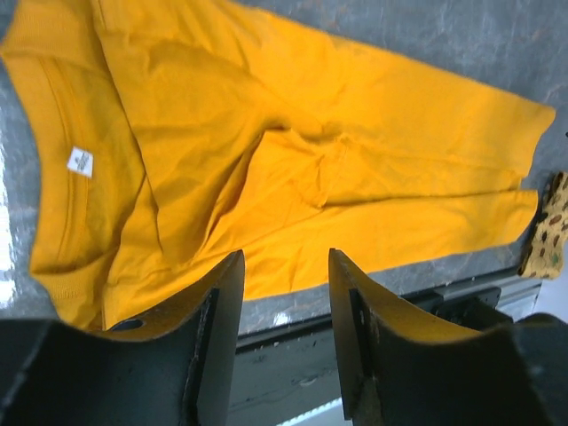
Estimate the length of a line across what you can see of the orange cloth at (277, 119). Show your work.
Real size ≈ 24.1 cm
Edges: (277, 17), (277, 294)
Size in the image = 294 - 17 = 277 px
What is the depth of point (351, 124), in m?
0.330
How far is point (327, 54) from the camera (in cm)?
28.8
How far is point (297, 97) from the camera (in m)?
0.288
